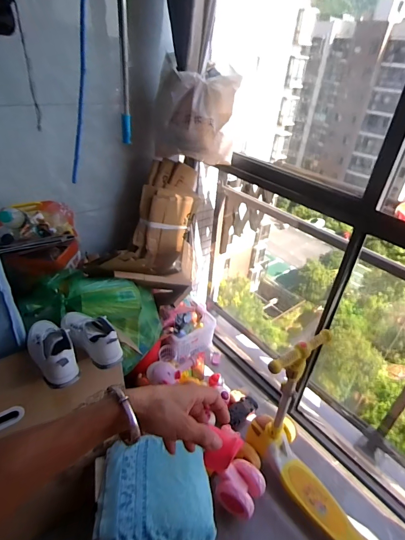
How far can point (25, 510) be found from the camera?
0.960m

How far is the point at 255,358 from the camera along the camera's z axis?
183.3cm

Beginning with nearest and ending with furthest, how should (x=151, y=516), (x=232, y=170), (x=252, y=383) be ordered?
(x=151, y=516)
(x=232, y=170)
(x=252, y=383)

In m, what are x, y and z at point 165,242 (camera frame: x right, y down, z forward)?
(-0.173, -0.130, 1.520)

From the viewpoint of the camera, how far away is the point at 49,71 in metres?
1.172

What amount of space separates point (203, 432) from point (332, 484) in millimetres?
1359

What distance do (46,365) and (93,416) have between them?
613 millimetres

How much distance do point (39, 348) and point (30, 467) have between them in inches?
25.01

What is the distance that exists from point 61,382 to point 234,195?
1.202 meters

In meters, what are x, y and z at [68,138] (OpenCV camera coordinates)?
(-0.553, -0.541, 1.333)

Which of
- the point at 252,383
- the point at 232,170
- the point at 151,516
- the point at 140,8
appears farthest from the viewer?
the point at 252,383

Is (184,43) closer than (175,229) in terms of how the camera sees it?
Yes

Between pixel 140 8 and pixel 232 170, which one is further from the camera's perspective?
pixel 232 170

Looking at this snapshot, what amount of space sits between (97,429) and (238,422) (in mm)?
1370

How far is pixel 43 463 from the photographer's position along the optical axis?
0.272m

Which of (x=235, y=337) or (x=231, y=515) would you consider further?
(x=235, y=337)

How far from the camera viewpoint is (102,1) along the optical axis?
1066 millimetres

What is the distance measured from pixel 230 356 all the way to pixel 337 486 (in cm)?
78.3

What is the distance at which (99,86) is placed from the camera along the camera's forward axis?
1204 mm

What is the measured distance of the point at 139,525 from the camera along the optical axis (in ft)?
3.066

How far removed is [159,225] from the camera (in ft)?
4.757

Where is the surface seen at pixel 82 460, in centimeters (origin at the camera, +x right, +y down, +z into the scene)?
(-40.8, 64.8, 110.1)

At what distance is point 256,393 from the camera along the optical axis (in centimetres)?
179.3
